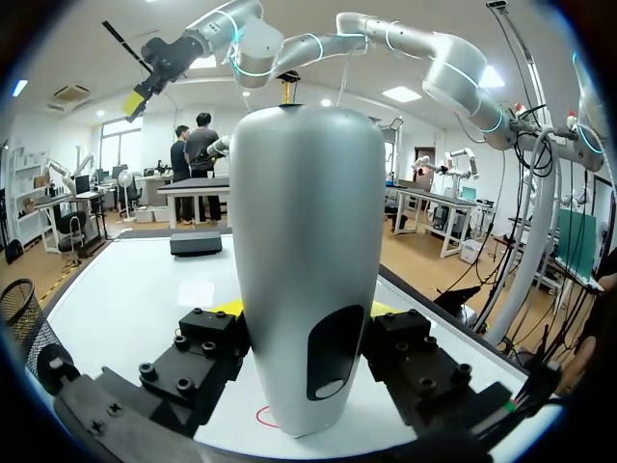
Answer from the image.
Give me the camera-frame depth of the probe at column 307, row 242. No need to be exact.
~6 centimetres
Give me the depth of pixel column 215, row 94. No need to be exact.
~331 centimetres
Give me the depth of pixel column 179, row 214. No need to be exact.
~305 centimetres
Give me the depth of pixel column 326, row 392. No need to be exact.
~8 centimetres
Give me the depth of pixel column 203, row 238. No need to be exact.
~37 centimetres
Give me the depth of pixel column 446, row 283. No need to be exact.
~167 centimetres
